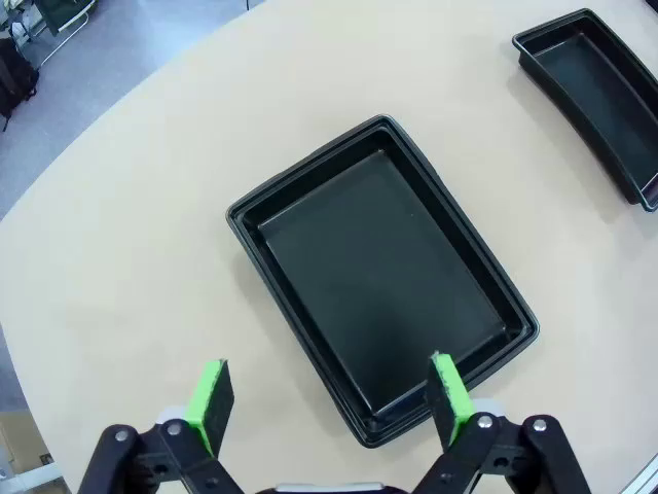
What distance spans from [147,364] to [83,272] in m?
0.112

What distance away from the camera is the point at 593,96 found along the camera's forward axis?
0.871 feet

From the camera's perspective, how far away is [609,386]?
0.223 meters

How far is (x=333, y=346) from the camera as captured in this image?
0.255 metres

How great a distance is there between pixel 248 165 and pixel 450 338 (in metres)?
0.205

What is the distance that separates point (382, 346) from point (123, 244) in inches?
9.23

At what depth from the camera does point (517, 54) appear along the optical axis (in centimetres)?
28.2

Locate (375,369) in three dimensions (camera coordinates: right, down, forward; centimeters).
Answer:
(3.3, 8.3, 24.8)

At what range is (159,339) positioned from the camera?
27.4 centimetres

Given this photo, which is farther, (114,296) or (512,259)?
(114,296)

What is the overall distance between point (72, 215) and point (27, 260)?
86 mm

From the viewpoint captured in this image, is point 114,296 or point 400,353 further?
point 114,296

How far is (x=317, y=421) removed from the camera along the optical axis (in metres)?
0.249

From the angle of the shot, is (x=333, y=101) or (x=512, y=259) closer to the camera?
(x=512, y=259)

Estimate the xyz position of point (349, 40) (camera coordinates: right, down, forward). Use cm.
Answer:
(1.8, -19.3, 30.3)

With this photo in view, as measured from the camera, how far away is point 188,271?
0.281 metres

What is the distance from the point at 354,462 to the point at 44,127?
204.2cm

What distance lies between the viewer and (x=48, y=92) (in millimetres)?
1460

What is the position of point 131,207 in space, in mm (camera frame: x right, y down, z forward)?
(-178, -39, 299)

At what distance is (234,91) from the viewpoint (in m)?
0.307

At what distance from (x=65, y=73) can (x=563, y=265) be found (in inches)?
87.97
